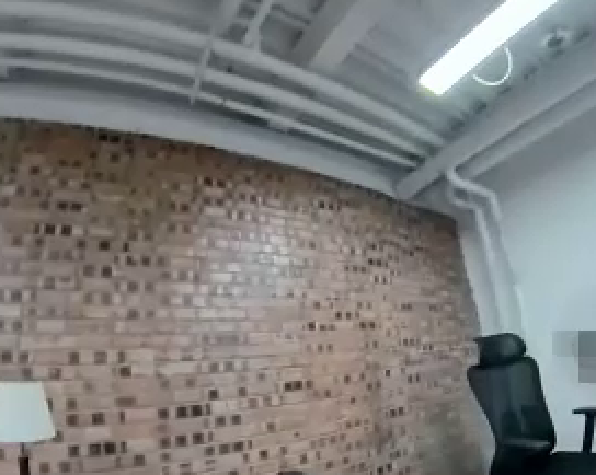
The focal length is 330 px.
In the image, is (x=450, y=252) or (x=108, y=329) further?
(x=450, y=252)

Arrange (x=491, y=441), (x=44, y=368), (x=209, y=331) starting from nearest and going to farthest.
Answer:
(x=44, y=368), (x=209, y=331), (x=491, y=441)

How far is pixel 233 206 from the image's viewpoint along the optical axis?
5.453 feet

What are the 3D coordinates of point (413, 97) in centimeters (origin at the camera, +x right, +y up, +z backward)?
(80.9, 100.4, -231.4)

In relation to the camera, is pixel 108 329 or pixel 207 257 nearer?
pixel 108 329

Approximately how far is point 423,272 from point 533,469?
1.435m

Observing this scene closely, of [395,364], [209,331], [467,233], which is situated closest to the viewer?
[209,331]

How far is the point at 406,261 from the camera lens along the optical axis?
225.5 centimetres

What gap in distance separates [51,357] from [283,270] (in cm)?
111.4

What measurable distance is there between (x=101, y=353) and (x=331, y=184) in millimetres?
1628

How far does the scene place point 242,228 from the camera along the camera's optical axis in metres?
1.633

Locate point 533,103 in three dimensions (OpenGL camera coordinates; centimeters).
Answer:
(148.4, 90.0, -190.8)

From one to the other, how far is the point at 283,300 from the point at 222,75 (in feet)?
3.643

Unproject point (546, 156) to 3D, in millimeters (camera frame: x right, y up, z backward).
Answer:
(1831, 668, -2231)

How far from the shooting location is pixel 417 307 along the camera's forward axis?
84.02 inches

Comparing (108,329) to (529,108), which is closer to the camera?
(108,329)

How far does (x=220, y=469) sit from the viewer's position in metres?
1.077

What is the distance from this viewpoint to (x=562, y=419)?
180.2cm

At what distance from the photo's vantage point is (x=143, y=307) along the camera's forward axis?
121.4 cm

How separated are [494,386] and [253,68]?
2094 mm

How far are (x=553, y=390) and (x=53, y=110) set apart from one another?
3.445 metres

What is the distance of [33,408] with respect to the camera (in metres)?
0.663

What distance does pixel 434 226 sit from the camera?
8.680 feet
